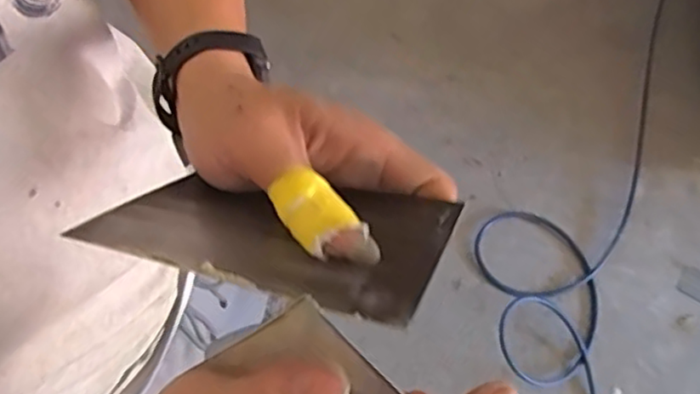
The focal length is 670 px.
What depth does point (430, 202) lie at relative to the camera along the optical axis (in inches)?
10.92

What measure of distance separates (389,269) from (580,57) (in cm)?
167.7

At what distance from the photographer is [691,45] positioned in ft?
5.594

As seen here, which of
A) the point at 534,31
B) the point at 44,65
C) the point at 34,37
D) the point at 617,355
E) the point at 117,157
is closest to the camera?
the point at 34,37

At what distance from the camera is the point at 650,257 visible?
1514mm

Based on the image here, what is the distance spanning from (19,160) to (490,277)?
127.4 cm

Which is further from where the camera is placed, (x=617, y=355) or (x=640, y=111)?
(x=640, y=111)

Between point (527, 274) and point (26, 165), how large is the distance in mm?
1305

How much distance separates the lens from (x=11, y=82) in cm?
32.1

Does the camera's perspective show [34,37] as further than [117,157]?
No

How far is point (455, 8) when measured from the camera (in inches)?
72.39

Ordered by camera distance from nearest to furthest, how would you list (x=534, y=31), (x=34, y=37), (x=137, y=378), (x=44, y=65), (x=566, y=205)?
(x=34, y=37)
(x=44, y=65)
(x=137, y=378)
(x=566, y=205)
(x=534, y=31)

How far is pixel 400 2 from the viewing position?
72.79 inches

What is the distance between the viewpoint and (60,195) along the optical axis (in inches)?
13.56

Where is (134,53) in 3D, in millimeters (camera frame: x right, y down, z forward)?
(-175, -117, 542)

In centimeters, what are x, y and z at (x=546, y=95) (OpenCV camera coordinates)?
(50.7, -26.1, 172.7)

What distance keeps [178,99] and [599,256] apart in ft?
4.454

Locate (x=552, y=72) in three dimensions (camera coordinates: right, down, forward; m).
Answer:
(0.530, -0.325, 1.752)

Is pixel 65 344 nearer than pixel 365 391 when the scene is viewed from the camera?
No

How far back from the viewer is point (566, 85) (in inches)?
68.23

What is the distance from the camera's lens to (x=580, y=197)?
1.593 m

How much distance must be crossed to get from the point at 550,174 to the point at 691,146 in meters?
0.346

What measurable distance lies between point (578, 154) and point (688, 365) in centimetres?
54.3
